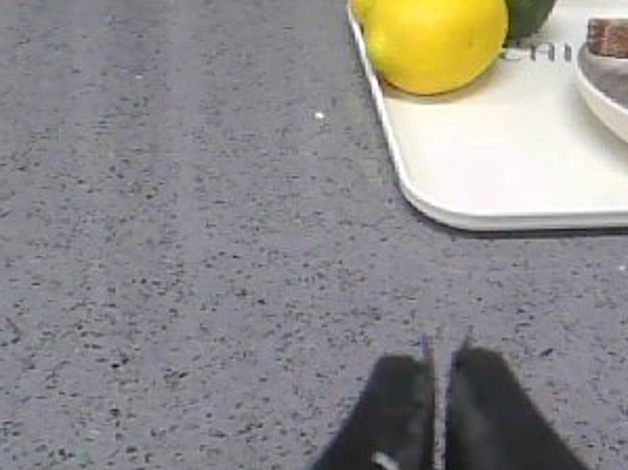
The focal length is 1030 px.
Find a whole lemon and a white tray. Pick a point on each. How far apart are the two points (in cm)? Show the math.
Whole lemon: at (437, 26), depth ≈ 51.3 cm
White tray: at (503, 154), depth ≈ 49.5 cm
Offset across the image ≈ 7.2 cm
Depth offset = 51.3 − 49.5 = 1.8 cm
Straight-line distance = √(offset across the image² + depth offset²) = √(7.2² + 1.8²) = 7.4 cm
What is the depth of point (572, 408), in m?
0.344
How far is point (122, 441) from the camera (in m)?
0.314
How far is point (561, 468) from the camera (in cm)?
8.8
